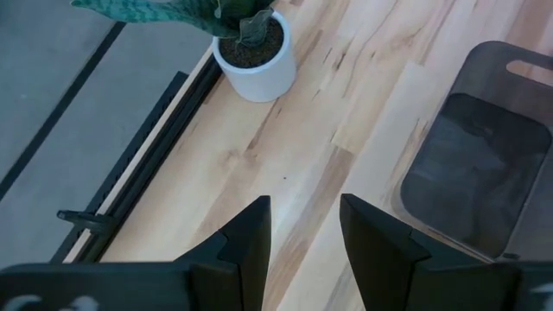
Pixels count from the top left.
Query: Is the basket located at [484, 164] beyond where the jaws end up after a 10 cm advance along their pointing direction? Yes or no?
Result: yes
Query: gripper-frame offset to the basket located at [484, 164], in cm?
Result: right by 22.6 cm; down by 6.0 cm; forward by 20.3 cm
